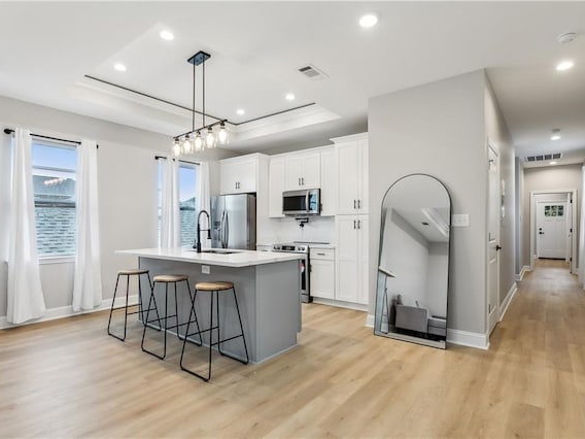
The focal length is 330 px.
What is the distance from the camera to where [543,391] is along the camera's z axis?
7.49ft

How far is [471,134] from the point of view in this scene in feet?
10.5

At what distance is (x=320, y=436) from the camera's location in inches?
72.8

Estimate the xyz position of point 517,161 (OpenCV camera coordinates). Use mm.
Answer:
(5310, -1372, 7546)

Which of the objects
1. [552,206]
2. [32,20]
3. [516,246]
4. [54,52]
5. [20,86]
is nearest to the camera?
[32,20]

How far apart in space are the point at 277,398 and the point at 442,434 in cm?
105

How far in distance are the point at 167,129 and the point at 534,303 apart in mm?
6321

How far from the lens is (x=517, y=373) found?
8.44 feet

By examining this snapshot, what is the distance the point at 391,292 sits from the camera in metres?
3.56

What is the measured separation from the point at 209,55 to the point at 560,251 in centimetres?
1229

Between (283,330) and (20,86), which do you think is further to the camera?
(20,86)

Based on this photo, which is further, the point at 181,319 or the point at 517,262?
the point at 517,262

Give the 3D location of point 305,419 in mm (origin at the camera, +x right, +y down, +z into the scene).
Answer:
(81, 1225, 2012)

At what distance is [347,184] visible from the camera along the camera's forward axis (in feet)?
15.9

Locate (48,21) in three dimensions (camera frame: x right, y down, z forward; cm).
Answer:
(-186, -152, 260)

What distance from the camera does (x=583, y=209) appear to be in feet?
19.8

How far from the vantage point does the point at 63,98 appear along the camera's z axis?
163 inches

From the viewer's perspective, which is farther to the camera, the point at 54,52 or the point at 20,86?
the point at 20,86

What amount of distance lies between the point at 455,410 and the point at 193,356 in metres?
2.20

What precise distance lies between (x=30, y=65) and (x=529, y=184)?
34.3 feet

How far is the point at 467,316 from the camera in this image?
3.20 metres

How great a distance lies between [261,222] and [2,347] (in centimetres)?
365

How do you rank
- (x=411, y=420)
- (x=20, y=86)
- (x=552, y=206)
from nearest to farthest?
(x=411, y=420), (x=20, y=86), (x=552, y=206)
